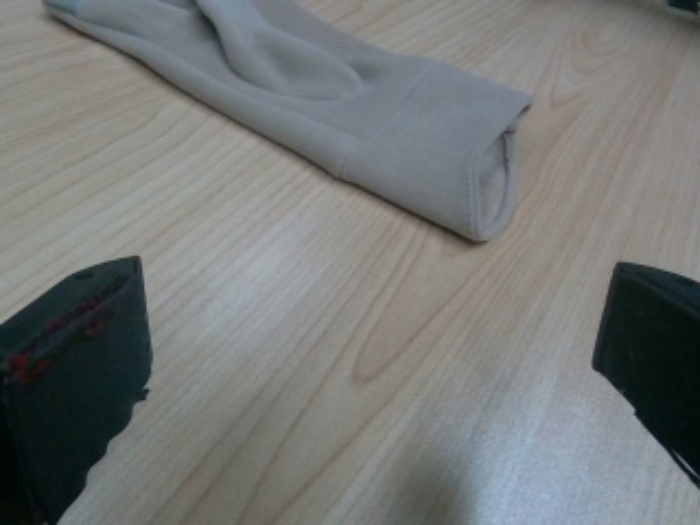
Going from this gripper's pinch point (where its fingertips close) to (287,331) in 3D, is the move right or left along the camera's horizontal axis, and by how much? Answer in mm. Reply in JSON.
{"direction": "left", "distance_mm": 22}

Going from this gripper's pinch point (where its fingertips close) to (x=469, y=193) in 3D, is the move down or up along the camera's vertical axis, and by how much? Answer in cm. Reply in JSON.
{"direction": "up", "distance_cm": 3.3}

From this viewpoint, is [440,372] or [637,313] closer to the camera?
[637,313]

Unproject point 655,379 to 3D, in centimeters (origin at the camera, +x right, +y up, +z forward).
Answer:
(4.9, -1.9, 7.9)

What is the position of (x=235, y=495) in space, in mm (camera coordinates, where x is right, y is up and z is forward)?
(-26, -53, 107)

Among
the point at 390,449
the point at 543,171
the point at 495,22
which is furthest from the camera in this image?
the point at 495,22

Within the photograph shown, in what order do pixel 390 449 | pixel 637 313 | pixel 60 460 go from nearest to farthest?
1. pixel 60 460
2. pixel 637 313
3. pixel 390 449

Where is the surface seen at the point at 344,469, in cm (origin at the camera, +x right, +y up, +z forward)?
(-0.1, -5.0, 11.4)

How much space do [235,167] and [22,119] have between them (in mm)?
86

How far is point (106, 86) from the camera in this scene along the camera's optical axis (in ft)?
0.654

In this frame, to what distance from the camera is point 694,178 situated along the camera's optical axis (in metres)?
0.218

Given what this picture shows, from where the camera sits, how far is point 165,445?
0.365ft

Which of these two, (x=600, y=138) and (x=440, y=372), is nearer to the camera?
(x=440, y=372)

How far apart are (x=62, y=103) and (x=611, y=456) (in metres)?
0.228

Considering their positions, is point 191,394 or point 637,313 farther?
point 191,394

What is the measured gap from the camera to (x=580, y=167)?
0.210 metres

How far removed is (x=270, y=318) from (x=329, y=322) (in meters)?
0.017

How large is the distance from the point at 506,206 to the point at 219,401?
12.6 centimetres

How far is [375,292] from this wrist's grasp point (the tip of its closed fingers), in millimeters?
37

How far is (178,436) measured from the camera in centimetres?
11.3

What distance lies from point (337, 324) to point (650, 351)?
8.1cm

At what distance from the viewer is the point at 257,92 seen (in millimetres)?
212

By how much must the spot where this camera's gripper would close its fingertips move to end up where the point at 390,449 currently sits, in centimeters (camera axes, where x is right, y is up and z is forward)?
(0.6, -3.9, 0.5)

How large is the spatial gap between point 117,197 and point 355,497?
122mm

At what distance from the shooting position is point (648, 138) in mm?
234

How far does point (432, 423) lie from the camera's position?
0.125 meters

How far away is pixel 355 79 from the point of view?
228 mm
